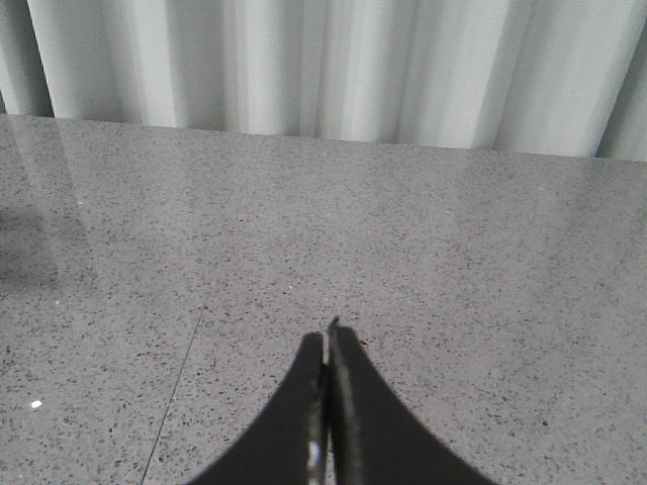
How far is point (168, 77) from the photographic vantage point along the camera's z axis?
2.045ft

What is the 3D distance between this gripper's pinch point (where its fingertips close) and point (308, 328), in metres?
0.261

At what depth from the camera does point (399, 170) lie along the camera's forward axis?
60.2 cm

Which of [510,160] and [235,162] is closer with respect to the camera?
[235,162]

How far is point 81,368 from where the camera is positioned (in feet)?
1.088

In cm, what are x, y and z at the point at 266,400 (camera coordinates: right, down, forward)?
(-3.5, 10.9, 32.0)

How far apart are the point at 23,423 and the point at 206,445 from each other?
0.110 m

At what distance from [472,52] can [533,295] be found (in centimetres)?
33.2

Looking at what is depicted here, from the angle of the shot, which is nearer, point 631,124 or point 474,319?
point 474,319

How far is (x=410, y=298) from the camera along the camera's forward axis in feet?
1.344

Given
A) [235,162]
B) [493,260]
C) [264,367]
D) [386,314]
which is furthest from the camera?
[235,162]

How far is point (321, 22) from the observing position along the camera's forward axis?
613 mm

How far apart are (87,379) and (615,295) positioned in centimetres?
41.8

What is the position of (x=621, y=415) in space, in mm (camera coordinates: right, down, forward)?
(196, 121, 327)

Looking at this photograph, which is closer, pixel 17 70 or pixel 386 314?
pixel 386 314

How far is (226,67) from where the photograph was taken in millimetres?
656

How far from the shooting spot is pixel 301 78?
2.137 feet

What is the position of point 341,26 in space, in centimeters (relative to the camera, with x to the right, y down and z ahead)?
(2.6, -24.9, 61.1)

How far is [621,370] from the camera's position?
0.360 m

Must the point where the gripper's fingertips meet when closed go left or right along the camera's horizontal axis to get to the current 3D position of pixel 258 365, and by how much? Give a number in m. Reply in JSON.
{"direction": "left", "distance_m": 0.046}

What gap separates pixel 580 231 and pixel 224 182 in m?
0.377

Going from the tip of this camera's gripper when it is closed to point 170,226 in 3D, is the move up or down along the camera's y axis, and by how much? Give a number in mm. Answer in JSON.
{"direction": "up", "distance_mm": 36}

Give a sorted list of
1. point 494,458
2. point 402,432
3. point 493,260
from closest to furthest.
point 402,432, point 494,458, point 493,260

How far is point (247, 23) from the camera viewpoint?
0.601m

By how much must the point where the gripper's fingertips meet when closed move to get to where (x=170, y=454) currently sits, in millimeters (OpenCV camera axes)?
(-89, 96, 170)

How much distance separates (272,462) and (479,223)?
0.480 m

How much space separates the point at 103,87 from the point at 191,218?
304 mm
